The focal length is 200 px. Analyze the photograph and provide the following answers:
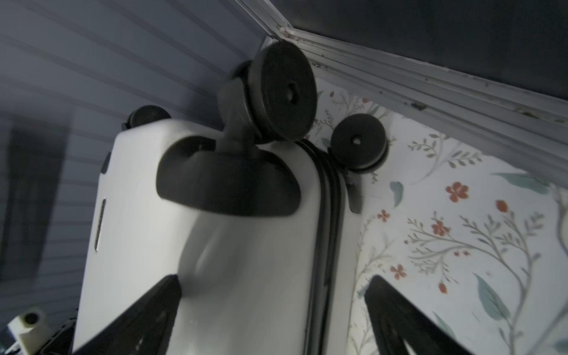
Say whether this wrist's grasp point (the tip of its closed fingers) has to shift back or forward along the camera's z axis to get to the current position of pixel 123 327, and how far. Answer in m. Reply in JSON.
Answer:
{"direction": "back", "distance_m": 0.033}

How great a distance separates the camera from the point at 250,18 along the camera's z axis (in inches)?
17.16

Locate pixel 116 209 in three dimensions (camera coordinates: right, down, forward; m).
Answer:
(-0.132, 0.029, 0.168)

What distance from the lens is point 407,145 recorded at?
222 mm

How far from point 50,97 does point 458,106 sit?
0.596m

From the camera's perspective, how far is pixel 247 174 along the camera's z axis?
0.346ft

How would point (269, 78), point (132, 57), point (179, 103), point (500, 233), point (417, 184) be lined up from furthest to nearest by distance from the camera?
point (179, 103) → point (132, 57) → point (417, 184) → point (500, 233) → point (269, 78)

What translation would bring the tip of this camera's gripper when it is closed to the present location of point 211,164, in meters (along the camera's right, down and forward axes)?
(-0.031, -0.055, 0.010)

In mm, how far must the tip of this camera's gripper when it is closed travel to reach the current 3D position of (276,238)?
29

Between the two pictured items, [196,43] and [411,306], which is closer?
[411,306]

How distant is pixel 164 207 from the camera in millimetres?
110

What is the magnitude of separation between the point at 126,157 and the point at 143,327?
0.150 metres

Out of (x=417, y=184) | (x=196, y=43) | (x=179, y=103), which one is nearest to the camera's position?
(x=417, y=184)

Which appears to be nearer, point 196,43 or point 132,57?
point 132,57

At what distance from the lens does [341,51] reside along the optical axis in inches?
12.93

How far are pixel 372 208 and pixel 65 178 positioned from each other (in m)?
0.584

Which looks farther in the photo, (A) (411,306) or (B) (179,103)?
(B) (179,103)

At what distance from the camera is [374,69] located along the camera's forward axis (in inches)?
11.22

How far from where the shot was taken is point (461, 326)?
0.172 m

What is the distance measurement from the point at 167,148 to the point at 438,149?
0.815 ft

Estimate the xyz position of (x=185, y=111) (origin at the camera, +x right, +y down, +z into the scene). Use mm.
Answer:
(-209, -135, 472)

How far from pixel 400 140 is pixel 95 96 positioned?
1.666 ft

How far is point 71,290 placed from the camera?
0.576 m

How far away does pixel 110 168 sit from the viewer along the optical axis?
0.660 feet

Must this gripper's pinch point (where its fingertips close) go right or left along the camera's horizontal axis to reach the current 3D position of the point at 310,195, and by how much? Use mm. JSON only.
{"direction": "right", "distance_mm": 27}

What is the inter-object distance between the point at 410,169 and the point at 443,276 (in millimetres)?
100

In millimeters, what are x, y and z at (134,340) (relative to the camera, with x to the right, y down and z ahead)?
(-43, 49, 62)
